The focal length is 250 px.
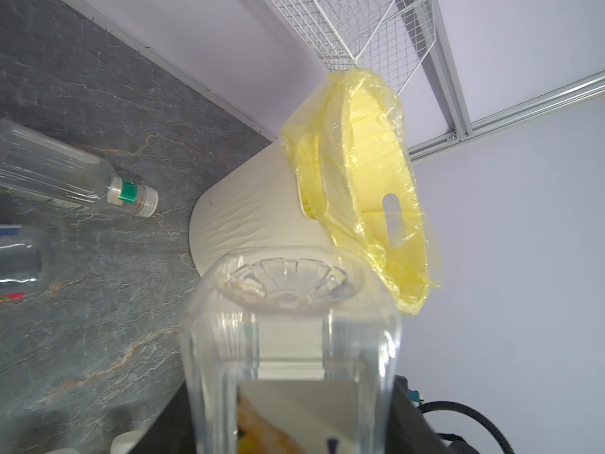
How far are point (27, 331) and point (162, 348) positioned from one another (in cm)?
14.6

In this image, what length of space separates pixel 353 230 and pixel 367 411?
0.168m

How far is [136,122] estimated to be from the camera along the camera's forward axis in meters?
0.379

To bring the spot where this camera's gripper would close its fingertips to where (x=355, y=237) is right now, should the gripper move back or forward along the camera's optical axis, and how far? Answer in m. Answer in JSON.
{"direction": "forward", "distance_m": 0.134}

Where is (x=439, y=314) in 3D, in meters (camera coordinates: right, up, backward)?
(0.351, -0.211, -0.691)

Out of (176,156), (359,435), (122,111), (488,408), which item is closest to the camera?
(359,435)

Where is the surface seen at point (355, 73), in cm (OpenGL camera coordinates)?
(5.4, 14.9, -26.9)

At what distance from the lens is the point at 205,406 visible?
60mm

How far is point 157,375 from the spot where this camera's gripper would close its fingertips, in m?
0.336

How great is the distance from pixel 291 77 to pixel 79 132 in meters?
0.383

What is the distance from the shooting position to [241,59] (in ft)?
1.564

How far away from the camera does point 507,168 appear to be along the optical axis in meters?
0.657

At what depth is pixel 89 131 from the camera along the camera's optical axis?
32.4 cm

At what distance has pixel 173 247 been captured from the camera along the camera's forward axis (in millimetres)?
388

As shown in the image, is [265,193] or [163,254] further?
[163,254]

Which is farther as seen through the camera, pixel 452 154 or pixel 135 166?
pixel 452 154

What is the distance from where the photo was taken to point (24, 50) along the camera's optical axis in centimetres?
28.4

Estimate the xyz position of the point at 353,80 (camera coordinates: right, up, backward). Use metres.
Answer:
(0.052, 0.142, -0.267)

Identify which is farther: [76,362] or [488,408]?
[488,408]

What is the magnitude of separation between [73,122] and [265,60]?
33.2cm

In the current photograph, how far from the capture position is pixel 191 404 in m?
0.065

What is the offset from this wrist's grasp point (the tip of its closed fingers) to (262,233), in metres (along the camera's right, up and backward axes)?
(-0.040, 0.042, -0.204)

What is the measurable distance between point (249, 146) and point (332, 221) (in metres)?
0.415

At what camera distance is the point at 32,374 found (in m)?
0.242

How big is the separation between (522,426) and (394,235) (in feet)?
1.683

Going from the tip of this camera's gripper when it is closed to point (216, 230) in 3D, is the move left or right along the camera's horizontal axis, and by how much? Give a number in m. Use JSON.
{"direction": "left", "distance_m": 0.116}

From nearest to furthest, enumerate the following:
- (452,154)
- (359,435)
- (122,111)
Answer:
(359,435) → (122,111) → (452,154)
